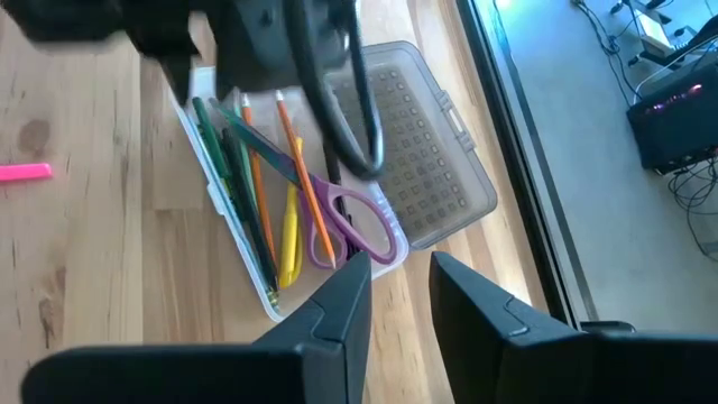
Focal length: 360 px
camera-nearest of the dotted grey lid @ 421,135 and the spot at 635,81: dotted grey lid @ 421,135
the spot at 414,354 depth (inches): 13.1
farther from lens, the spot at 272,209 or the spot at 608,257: spot at 608,257
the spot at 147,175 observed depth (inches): 11.1
